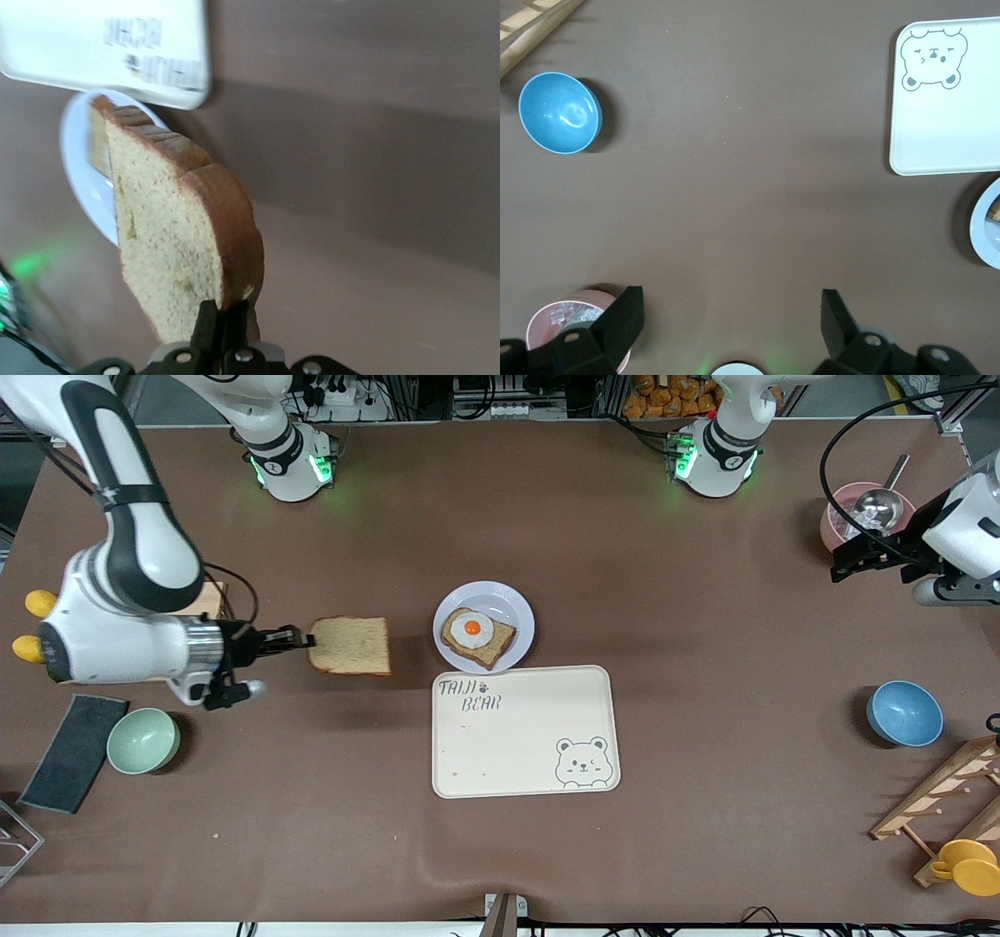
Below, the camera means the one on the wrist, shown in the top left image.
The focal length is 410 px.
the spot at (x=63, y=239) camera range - 706 millimeters
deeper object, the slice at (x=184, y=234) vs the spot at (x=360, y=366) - the spot at (x=360, y=366)
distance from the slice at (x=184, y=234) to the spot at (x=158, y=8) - 307 millimeters
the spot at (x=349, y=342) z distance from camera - 436 millimeters
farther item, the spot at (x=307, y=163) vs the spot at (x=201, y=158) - the spot at (x=307, y=163)
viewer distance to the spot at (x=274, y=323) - 489 millimeters
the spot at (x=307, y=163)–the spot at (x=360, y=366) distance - 233 millimeters
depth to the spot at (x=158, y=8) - 389 millimeters
